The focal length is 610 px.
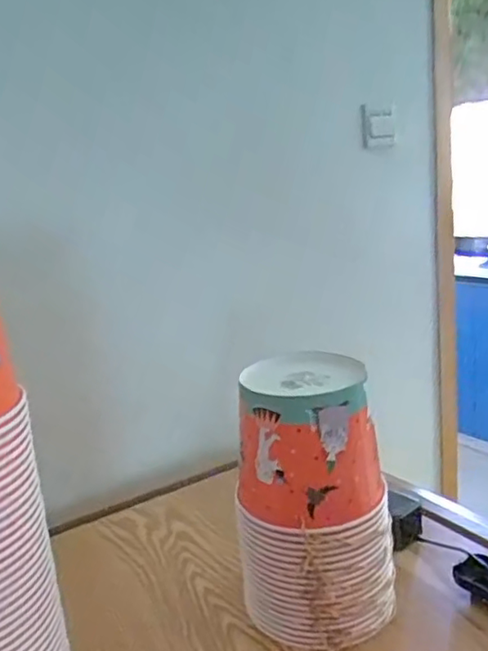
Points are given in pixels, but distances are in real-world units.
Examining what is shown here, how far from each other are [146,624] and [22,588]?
0.207m

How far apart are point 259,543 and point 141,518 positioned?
324 mm

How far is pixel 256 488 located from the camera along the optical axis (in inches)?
23.75

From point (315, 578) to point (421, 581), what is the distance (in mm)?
178

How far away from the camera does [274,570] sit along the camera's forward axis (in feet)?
1.951

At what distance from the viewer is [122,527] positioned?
0.852 m

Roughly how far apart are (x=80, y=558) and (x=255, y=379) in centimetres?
37.3

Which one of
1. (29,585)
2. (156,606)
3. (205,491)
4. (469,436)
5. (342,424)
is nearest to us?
(29,585)

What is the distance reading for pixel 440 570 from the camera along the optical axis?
693mm

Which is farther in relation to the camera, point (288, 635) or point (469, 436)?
point (469, 436)

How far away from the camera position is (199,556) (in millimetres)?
768

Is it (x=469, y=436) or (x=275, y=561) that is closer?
(x=275, y=561)

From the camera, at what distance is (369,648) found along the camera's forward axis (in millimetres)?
595

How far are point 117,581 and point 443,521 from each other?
425 millimetres

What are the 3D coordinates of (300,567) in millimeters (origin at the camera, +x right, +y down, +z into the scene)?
(54, 232, 578)

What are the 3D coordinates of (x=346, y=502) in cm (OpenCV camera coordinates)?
(9.8, 17.1, 58.2)

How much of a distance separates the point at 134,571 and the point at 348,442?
1.178 ft

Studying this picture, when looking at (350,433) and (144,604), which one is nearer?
(350,433)

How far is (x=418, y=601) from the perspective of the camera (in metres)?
0.657

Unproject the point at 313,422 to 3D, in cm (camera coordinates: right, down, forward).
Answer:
(6.4, 9.0, 56.1)

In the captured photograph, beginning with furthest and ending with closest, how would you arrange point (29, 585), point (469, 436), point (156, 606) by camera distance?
point (469, 436) → point (156, 606) → point (29, 585)

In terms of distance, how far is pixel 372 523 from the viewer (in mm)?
596

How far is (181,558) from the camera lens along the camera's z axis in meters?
0.773
